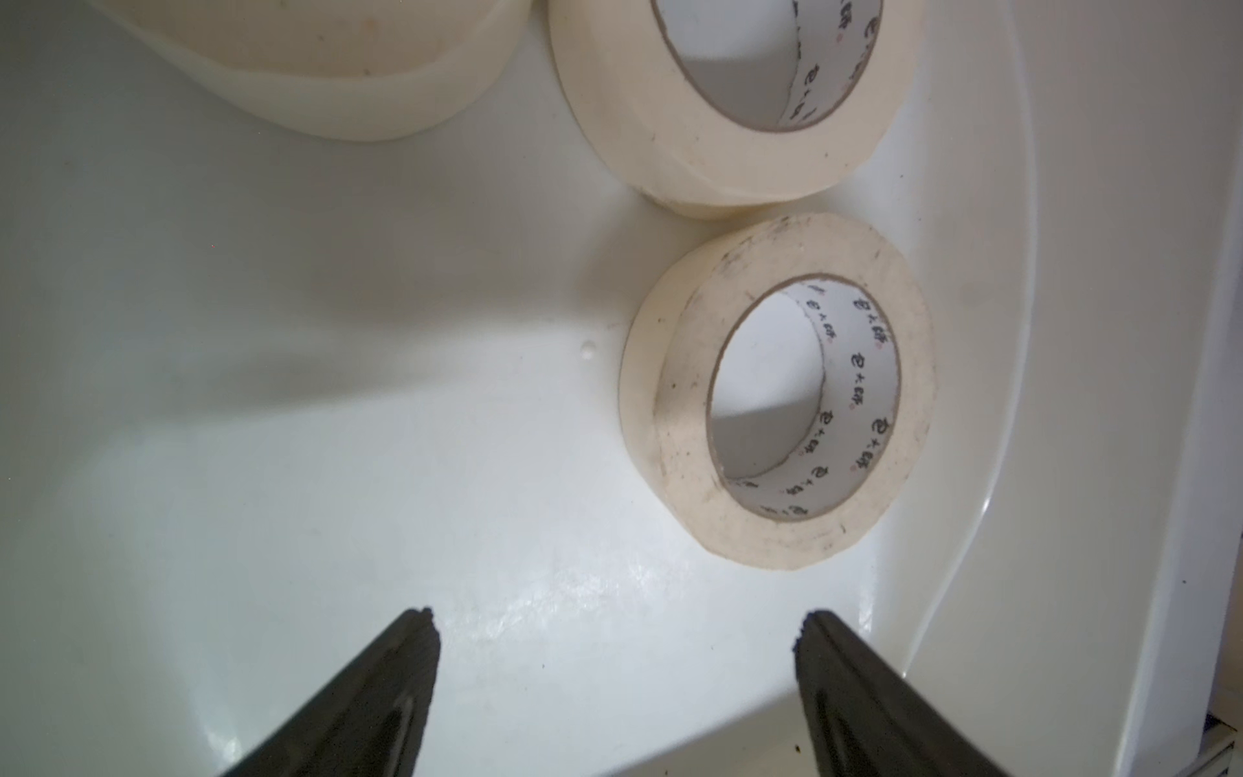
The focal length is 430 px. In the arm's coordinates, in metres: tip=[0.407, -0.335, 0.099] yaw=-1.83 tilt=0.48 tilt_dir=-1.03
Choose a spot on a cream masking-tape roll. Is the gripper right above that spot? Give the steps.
Cream masking-tape roll: pixel (774, 519)
Spot straight below the gripper: (554, 505)
Offset right in the picture ~ 0.071 m
Offset up in the picture ~ -0.001 m
Picture right, in the arm's axes = (cos(yaw), sin(yaw)) = (cos(-1.83), sin(-1.83)) = (-0.256, -0.967)
Picture up, in the arm's axes = (-sin(yaw), cos(yaw)) = (0.967, -0.256)
Move = offset right * picture right + offset up * picture up = 0.071 * (-0.256, -0.967) + (-0.001) * (0.967, -0.256) = (-0.019, -0.068) m
New position = tip + move = (0.407, -0.335) + (-0.019, -0.068) = (0.388, -0.403) m
Length of the move = sqrt((-0.019)**2 + (-0.068)**2) = 0.071 m
Lined up (within 0.02 m)? 0.071 >= 0.02, so no
